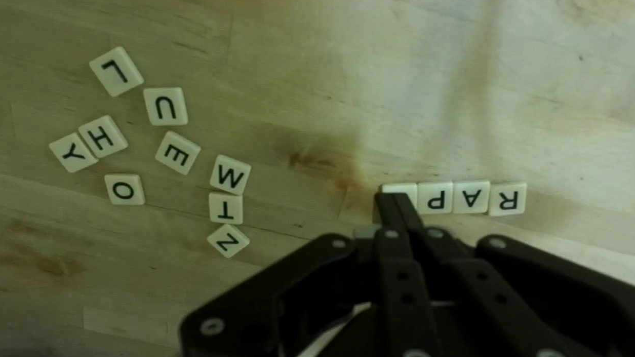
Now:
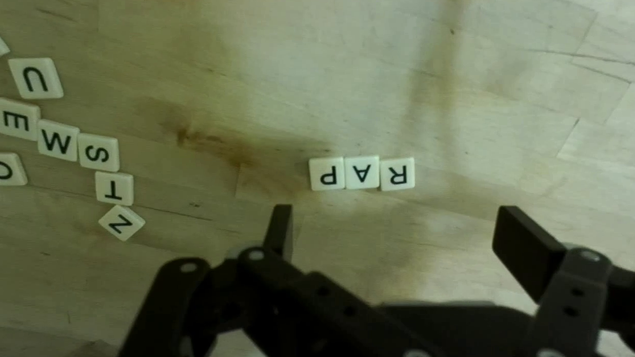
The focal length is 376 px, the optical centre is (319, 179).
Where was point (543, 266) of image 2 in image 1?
on the gripper
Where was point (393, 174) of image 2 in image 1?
[503, 200]
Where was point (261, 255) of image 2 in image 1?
on the gripper
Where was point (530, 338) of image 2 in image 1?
on the gripper
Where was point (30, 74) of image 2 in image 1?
[162, 102]
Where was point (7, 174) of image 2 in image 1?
[129, 194]
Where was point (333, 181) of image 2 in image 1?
[440, 206]
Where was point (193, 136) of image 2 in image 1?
[304, 160]
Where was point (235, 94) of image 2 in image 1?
[351, 120]
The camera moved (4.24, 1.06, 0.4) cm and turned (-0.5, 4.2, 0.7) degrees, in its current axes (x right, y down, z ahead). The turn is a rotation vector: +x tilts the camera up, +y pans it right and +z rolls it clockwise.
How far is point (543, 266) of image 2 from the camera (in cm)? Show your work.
Match in image 1: it moves with the camera, so can't triangulate
Estimated depth ≈ 12.6 cm
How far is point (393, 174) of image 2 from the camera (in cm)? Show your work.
Match in image 1: (503, 200)
Lens distortion: small
With the camera's turn undone = (503, 200) rotated by (0.5, -4.2, -0.7) degrees = (470, 194)
Parallax in x = 470 − 393 = 77 px
Pixels from centre = 470 − 319 = 151 px
Depth = (focal length × move right − pixels from centre × move ahead) ÷ parallax = (376 × 4.24 − 151 × 0.4) ÷ 77 = (1594.24 − 60.4) ÷ 77 = 1533.84 ÷ 77 = 19.9 cm
